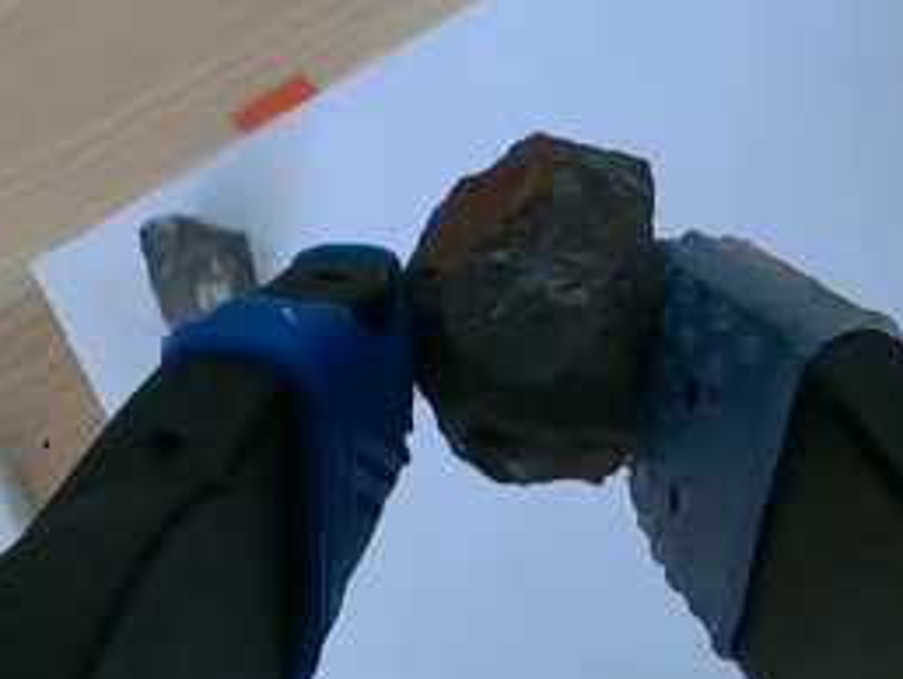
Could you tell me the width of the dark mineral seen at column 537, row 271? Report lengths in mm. Approximately 23 mm.
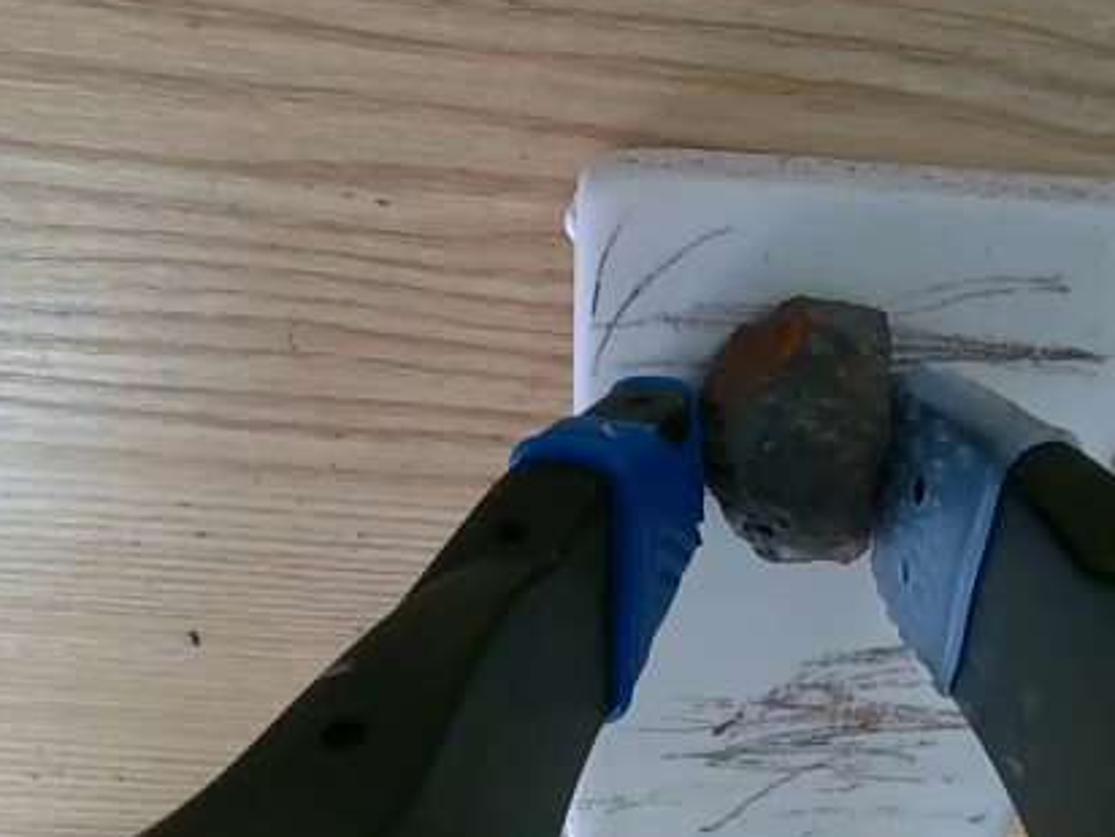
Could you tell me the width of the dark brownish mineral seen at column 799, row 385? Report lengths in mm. Approximately 22 mm.
